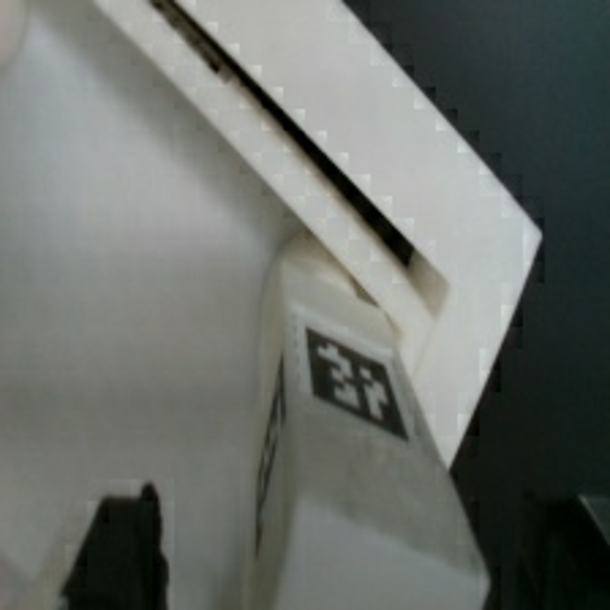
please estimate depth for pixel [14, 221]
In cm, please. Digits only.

13.8

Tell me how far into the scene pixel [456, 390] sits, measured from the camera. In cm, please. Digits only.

13.5

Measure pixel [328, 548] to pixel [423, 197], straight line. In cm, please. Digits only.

7.8

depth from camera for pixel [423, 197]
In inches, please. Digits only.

4.9

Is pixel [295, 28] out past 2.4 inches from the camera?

Yep

